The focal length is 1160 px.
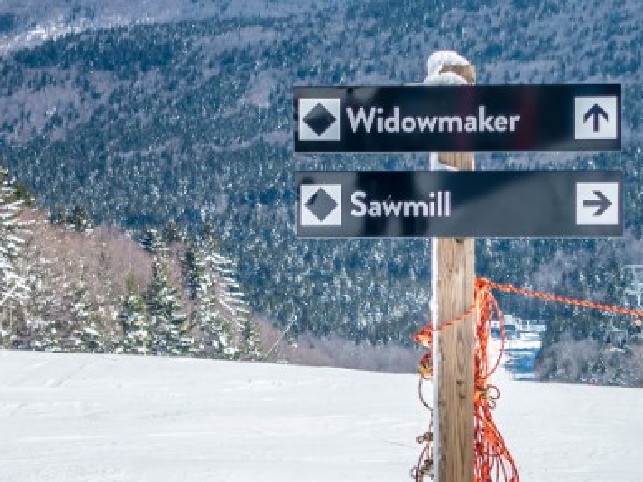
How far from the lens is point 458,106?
6.95 metres

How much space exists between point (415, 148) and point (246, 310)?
72670mm

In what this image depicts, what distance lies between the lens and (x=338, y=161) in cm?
867

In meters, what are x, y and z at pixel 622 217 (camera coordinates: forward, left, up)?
(6.90, -1.77, 0.14)

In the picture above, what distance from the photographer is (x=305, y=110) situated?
705 centimetres

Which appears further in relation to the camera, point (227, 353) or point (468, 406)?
point (227, 353)

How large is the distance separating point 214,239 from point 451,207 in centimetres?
6839

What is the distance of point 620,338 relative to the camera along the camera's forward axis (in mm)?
76828

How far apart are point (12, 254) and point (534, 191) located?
47774mm

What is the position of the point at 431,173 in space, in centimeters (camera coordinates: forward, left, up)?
(691, -65, 41)

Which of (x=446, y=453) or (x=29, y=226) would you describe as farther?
(x=29, y=226)

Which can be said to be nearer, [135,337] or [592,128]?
[592,128]

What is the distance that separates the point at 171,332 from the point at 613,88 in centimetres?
5089

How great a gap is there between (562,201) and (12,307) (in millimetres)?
48024

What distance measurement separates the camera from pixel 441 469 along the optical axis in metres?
7.17

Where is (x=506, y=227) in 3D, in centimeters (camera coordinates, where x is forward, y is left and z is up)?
(693, -110, 8)

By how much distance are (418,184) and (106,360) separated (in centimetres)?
1720

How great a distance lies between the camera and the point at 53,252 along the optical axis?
61.5 m

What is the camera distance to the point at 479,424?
792 cm

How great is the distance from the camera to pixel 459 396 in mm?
7161

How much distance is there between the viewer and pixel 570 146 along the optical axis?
277 inches
